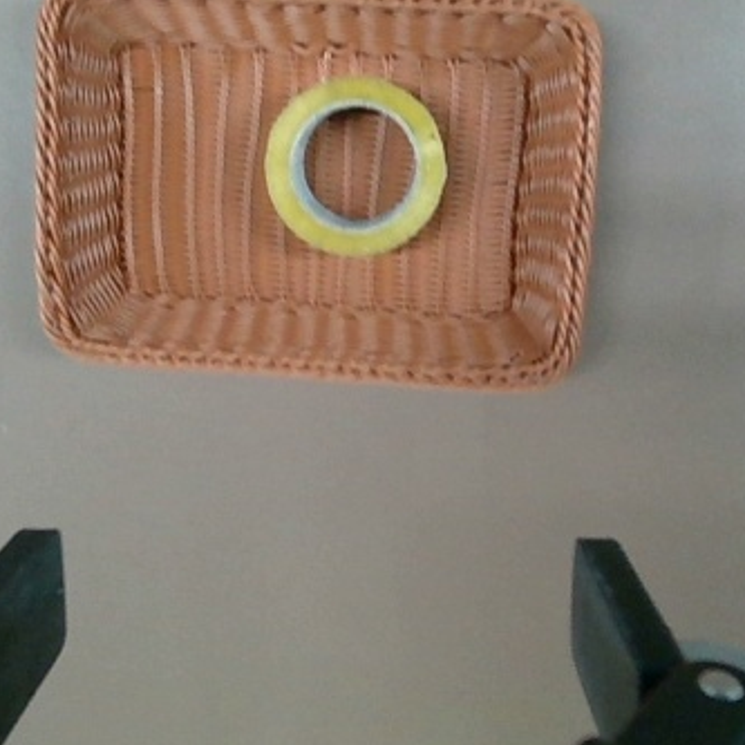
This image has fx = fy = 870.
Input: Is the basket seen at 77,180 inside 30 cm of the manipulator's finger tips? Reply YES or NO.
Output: NO
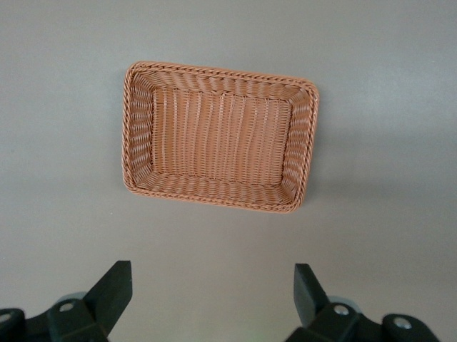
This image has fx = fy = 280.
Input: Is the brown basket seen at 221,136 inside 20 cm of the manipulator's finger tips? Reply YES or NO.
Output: NO
